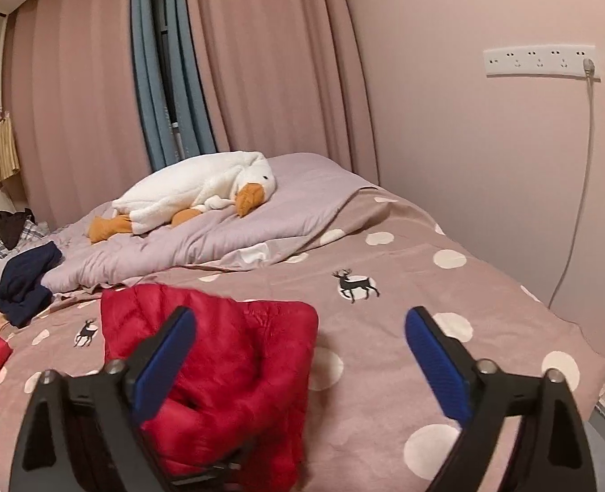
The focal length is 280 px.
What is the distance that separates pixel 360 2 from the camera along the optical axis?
108.2 centimetres

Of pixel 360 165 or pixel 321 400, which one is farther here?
pixel 360 165

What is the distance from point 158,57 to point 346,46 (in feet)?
3.58

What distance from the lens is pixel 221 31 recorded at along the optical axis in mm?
1103

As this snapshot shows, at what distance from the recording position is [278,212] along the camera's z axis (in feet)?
2.58

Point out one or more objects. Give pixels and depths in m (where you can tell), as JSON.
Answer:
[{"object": "white plush goose", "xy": [199, 191], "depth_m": 0.832}, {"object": "polka-dot bed", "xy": [458, 299], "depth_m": 0.400}, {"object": "lilac blanket", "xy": [212, 246], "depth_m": 0.673}, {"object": "socket strip", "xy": [539, 61]}]

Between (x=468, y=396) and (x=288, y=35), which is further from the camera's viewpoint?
(x=288, y=35)

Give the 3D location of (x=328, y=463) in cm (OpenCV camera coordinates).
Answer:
(2.7, 23.2, 22.4)

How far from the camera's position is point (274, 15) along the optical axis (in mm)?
1136

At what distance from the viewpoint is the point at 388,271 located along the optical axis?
51.4cm

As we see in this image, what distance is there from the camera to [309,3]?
113.8 centimetres

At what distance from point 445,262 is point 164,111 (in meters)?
1.48

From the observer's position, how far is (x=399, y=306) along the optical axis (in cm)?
42.5

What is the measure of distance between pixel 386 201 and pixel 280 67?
3.553ft

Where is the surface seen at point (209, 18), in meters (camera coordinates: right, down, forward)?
(-0.516, -1.242, 1.057)

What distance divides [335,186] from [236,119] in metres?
0.79

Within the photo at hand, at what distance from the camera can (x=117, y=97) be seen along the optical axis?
1.13m

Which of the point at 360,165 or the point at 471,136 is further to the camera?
the point at 360,165
